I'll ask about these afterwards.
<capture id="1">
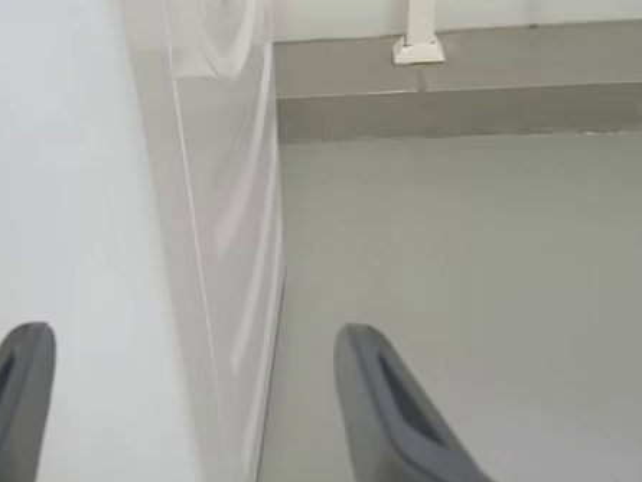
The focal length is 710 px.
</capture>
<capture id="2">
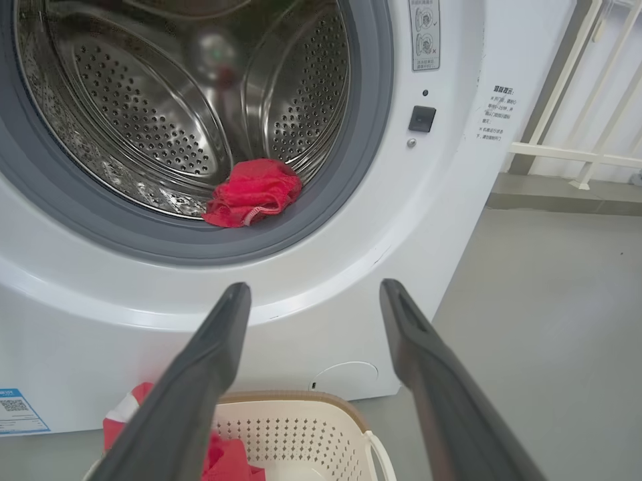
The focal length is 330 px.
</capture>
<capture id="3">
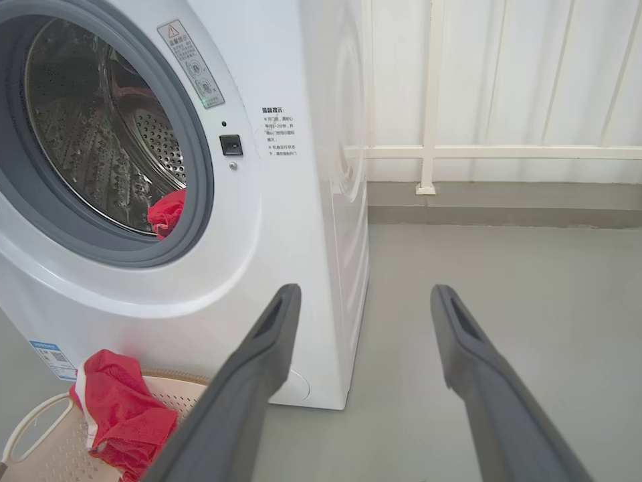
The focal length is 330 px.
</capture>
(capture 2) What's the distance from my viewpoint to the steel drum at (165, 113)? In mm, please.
584 millimeters
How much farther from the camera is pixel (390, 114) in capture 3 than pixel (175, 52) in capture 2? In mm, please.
654 millimeters
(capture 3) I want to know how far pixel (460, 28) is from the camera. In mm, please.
1037 millimeters
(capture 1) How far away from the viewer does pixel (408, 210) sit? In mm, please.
924 millimeters
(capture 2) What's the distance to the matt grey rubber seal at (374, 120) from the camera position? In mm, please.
289 millimeters
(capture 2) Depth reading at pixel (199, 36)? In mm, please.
525 millimeters
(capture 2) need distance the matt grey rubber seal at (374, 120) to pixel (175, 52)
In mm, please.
420 millimeters
